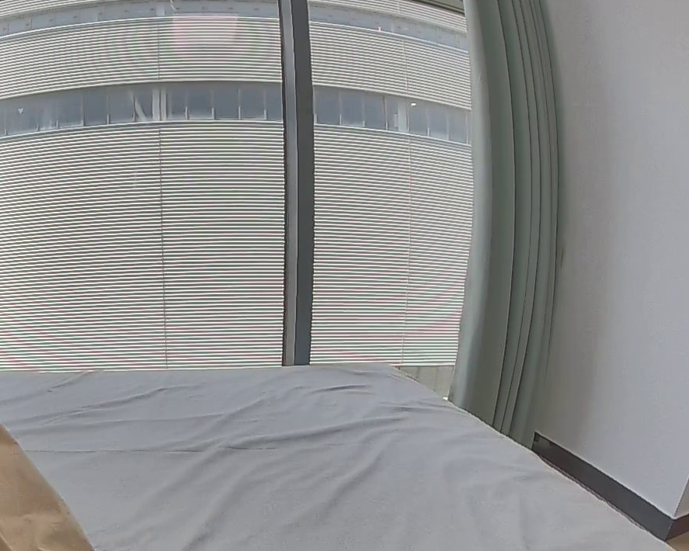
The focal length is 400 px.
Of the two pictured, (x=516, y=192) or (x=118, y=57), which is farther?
(x=516, y=192)

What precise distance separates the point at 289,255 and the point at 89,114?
37.47 inches

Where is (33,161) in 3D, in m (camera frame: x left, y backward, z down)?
(1.126, -1.246, -0.514)

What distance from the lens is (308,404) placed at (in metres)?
1.055

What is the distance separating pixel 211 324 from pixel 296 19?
123.3 cm

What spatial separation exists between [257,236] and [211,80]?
64.7cm

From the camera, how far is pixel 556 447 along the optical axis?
164.3 cm

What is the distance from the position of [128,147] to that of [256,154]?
1.617ft

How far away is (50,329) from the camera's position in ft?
4.127

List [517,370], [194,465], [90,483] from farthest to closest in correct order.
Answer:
[517,370] > [194,465] > [90,483]

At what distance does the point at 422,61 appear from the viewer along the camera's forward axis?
1720mm

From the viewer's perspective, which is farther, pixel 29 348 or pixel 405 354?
pixel 405 354

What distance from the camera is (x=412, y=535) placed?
524 mm

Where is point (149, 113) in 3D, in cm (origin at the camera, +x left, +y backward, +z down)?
(69.1, -142.0, -65.6)

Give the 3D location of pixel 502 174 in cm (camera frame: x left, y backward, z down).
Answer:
(-63.1, -166.8, -40.4)

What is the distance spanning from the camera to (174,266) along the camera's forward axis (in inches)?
57.33

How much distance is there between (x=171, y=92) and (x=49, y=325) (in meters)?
1.036

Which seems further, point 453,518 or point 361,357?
point 361,357

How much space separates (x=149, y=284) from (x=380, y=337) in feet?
3.043

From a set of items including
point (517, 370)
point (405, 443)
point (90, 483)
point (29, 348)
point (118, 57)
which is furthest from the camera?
point (517, 370)

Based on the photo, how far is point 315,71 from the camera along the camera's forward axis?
1557mm

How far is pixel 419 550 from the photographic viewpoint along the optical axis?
490mm

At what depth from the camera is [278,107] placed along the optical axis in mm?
1613
